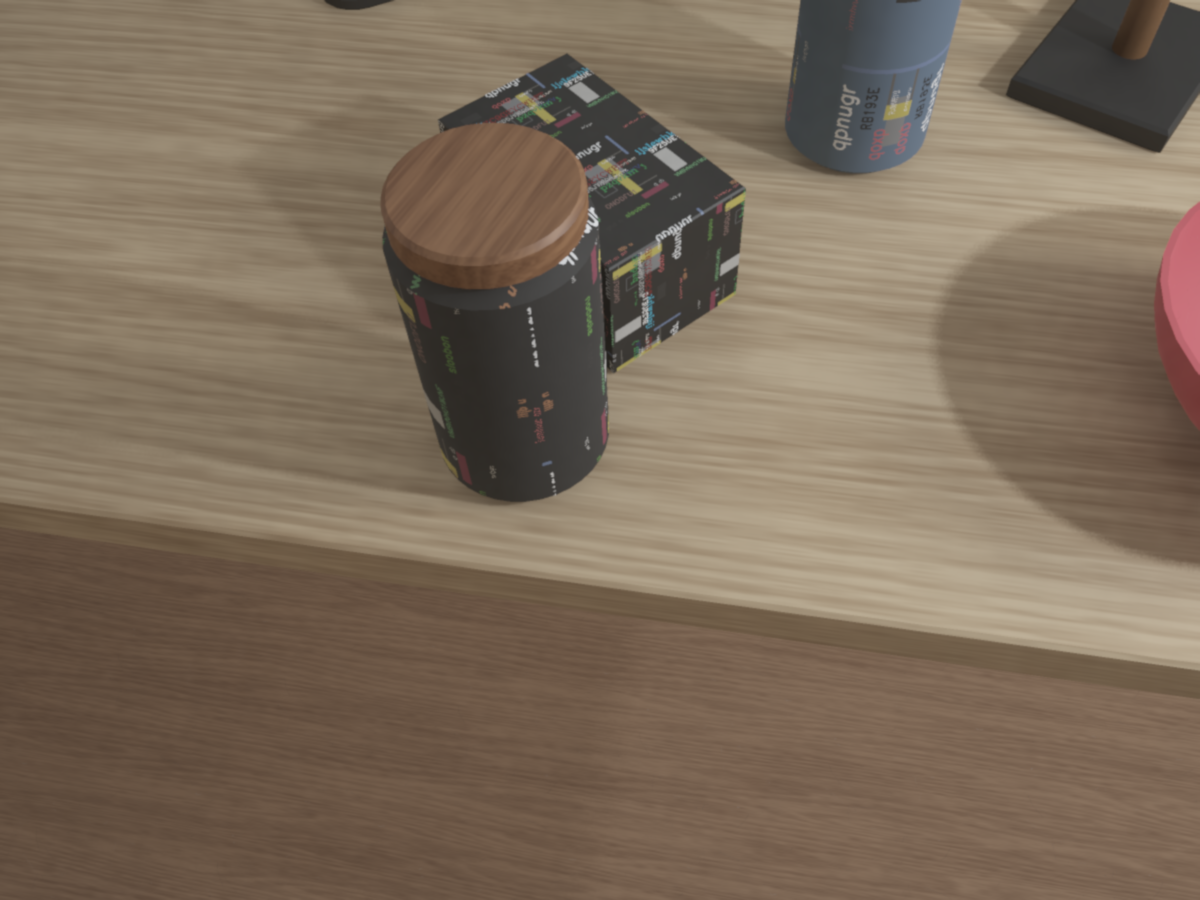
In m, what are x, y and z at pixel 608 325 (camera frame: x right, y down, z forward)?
(0.004, -0.056, 0.477)

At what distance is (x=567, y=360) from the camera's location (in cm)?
39.4

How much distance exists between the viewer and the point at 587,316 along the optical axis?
0.389 m

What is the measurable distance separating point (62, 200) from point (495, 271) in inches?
14.58

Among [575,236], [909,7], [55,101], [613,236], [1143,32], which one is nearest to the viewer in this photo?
[575,236]

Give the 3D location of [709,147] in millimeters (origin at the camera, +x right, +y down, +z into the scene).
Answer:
(62, -171, 594)

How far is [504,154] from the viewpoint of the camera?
37.1 cm

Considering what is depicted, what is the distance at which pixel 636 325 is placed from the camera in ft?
1.603

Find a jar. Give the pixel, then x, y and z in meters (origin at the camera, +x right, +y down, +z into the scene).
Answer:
(502, 305), at (-0.033, -0.049, 0.357)

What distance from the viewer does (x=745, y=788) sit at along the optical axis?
3.981 feet

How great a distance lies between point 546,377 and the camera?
39.4cm

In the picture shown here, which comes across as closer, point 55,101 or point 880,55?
point 880,55

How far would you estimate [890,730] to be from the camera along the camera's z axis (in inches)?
49.02

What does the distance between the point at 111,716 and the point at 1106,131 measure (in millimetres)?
1237

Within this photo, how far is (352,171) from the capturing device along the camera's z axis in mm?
594

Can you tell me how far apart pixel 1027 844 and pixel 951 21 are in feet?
3.177

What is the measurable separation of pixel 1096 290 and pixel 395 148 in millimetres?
384

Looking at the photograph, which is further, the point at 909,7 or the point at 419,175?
the point at 909,7
